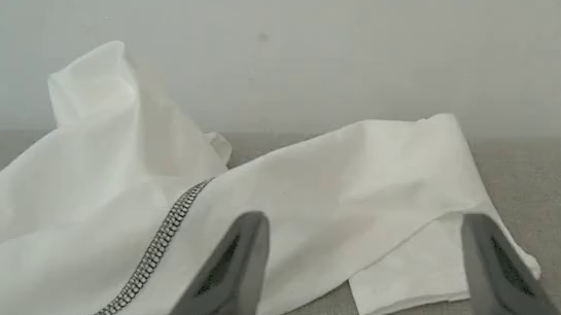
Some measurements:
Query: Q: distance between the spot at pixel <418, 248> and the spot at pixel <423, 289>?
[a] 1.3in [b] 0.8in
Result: [a] 1.3in
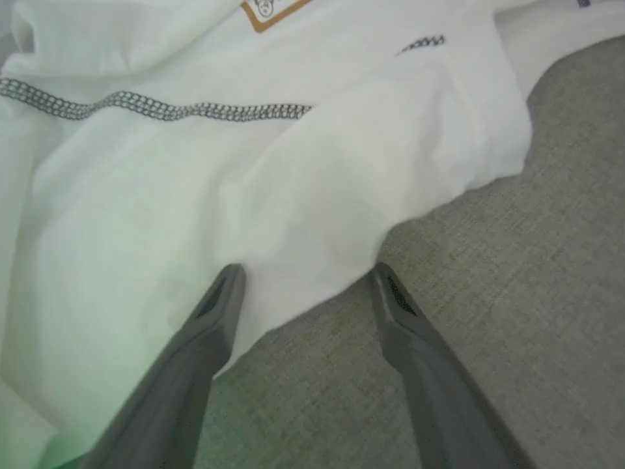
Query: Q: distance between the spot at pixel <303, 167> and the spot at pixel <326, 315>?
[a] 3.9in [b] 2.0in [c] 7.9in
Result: [b] 2.0in
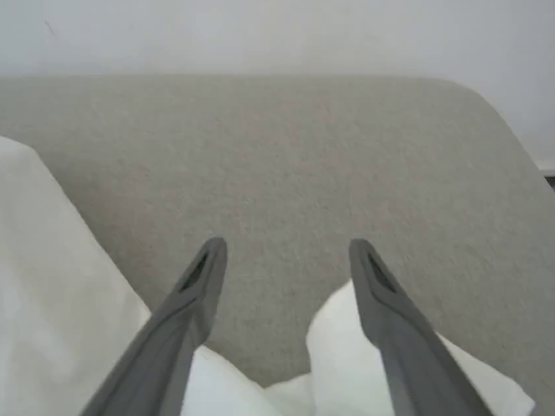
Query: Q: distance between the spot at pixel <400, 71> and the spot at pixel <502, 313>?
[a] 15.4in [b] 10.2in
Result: [a] 15.4in
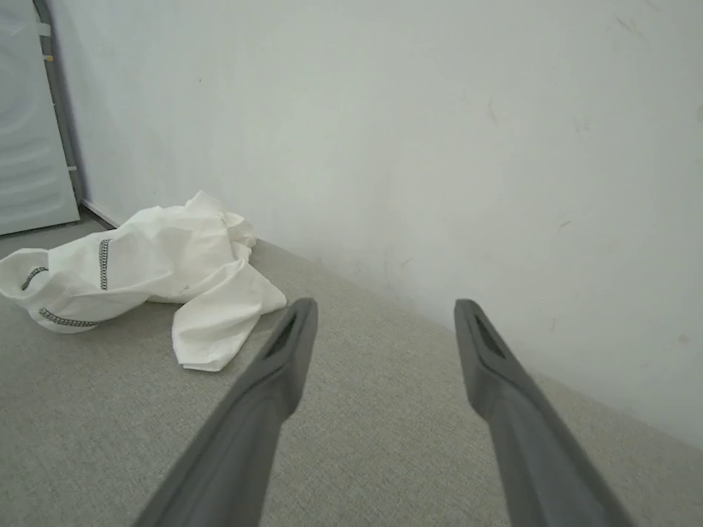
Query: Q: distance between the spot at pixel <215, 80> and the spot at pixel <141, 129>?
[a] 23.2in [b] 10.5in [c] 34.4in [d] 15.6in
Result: [d] 15.6in
